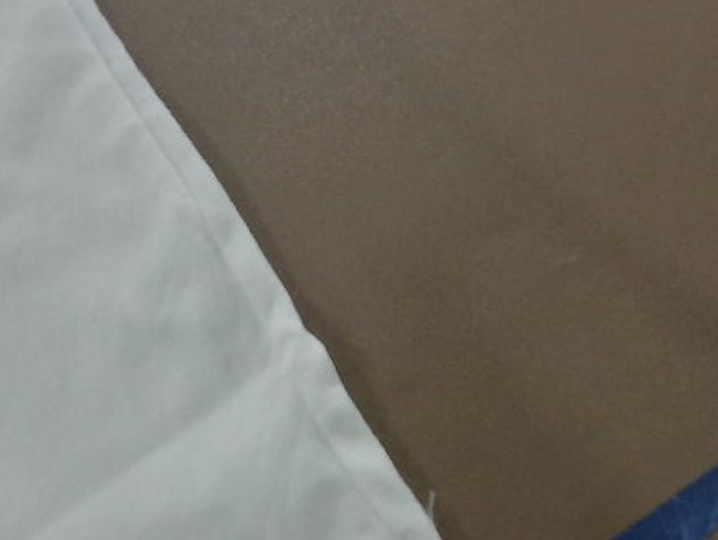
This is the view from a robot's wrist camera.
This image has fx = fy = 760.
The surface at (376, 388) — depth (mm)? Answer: Around 169 mm.
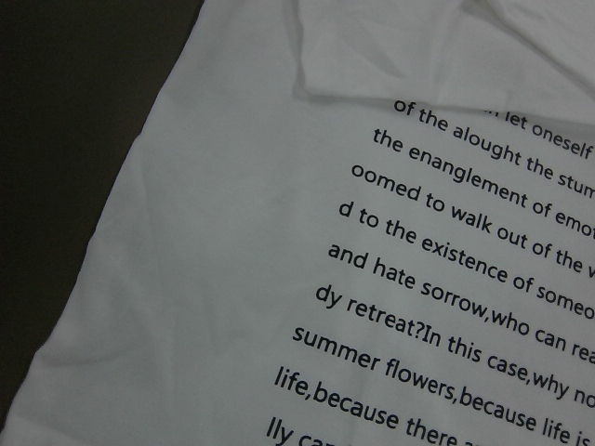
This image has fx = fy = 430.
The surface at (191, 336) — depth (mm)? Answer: Around 203 mm.
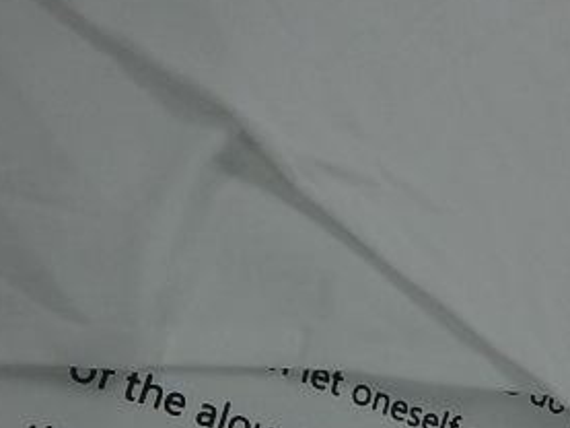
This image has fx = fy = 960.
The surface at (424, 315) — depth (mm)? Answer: Around 298 mm.
